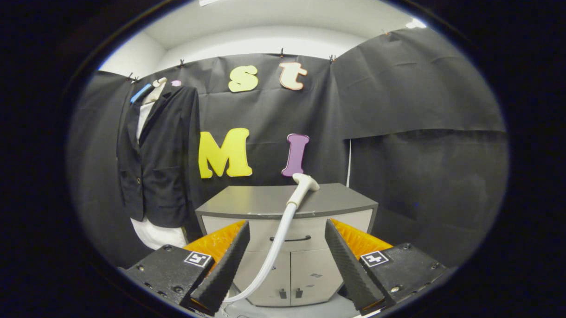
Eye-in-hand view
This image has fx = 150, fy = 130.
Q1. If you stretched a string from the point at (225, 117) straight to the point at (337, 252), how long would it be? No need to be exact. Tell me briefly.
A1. Roughly 92 centimetres in a straight line.

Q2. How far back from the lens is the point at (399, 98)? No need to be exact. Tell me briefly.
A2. About 45 centimetres.

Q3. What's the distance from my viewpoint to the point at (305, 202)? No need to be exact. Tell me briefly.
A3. 44 centimetres, roughly.

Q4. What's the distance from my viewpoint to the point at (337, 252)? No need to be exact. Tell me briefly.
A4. It's about 9 centimetres away.

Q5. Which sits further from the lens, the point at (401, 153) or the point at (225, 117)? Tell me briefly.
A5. The point at (225, 117), it's more distant.

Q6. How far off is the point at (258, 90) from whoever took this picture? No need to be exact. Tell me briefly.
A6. It's roughly 86 centimetres from the lens.

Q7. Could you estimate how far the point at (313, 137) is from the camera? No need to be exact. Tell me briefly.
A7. The point at (313, 137) sits about 93 centimetres away.

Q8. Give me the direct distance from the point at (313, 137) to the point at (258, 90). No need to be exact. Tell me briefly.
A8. It's about 51 centimetres.

